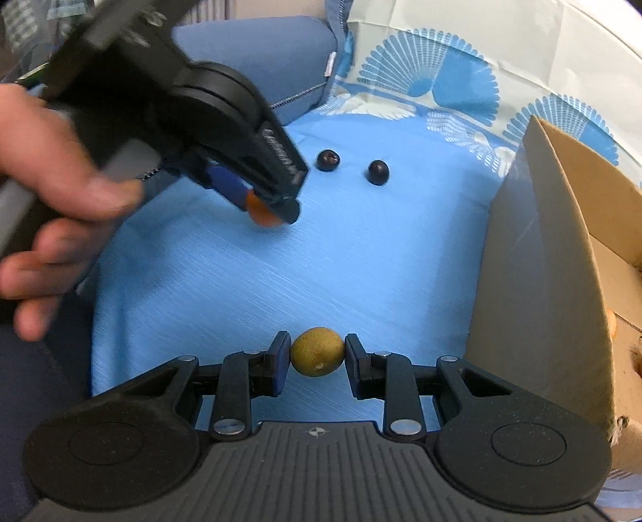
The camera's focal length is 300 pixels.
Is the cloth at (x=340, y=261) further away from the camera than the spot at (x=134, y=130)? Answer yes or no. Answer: Yes
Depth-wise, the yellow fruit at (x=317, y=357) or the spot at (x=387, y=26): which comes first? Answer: The yellow fruit at (x=317, y=357)
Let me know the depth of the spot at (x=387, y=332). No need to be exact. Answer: 210 mm
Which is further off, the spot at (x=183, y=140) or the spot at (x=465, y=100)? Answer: The spot at (x=465, y=100)
